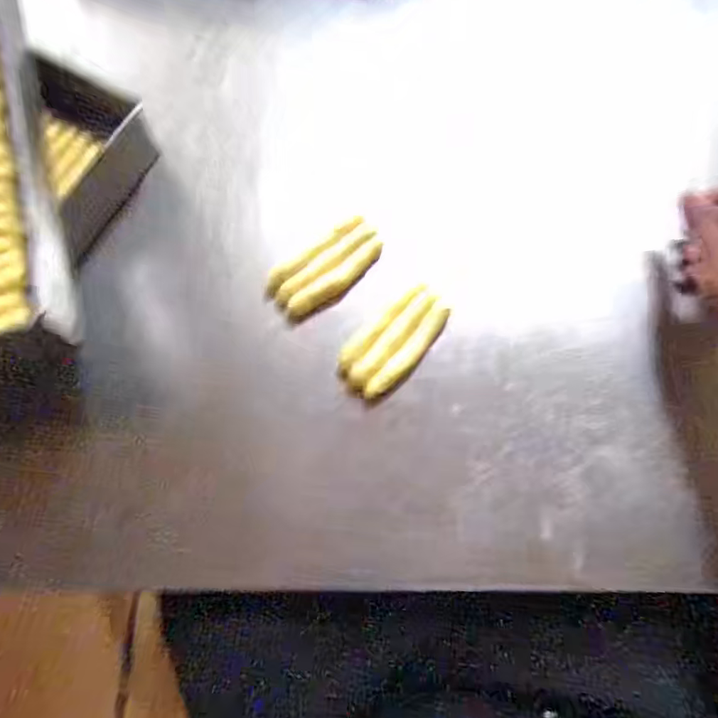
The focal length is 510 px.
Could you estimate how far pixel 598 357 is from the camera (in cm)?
42.3

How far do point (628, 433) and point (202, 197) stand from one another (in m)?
0.418

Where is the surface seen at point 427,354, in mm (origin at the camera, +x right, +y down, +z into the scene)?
(57, -4, 423)

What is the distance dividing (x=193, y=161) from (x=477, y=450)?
14.33 inches

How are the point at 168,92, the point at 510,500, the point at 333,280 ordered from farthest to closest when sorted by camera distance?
the point at 168,92
the point at 333,280
the point at 510,500

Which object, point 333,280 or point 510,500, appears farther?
point 333,280

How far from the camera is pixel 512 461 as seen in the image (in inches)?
15.84

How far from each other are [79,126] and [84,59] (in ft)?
0.224

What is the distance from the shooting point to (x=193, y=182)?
467 mm

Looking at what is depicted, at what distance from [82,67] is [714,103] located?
63.7cm

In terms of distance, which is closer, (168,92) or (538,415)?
(538,415)

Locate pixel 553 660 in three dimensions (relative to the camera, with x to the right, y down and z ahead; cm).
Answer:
(13.8, 21.3, 35.8)

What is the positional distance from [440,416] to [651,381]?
17.7 centimetres

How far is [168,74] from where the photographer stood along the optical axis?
0.502 metres

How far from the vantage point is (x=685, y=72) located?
22.89 inches

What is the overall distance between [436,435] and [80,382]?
28.6 cm

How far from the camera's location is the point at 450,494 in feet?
1.297

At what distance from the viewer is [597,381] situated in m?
0.419

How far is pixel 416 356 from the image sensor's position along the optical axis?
0.418m

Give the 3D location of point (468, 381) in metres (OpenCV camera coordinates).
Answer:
(0.090, 0.019, 0.418)

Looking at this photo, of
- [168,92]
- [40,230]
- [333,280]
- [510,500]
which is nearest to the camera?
[40,230]

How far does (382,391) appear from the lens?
409 millimetres

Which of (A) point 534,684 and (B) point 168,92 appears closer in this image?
(A) point 534,684
